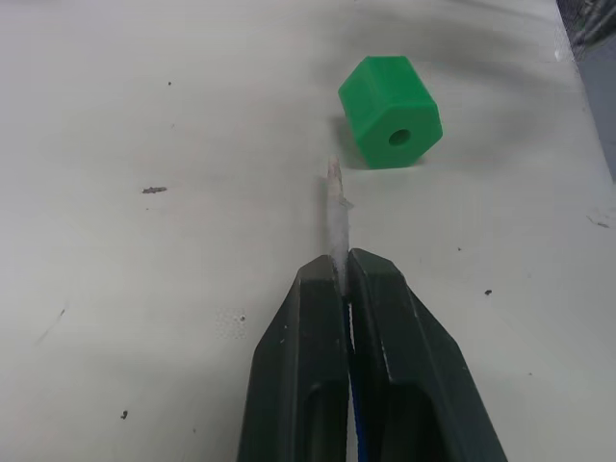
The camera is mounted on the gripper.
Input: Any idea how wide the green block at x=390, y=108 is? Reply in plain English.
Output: It's about 26 mm across.
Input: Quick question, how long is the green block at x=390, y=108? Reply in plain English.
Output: Roughly 39 mm at its longest.
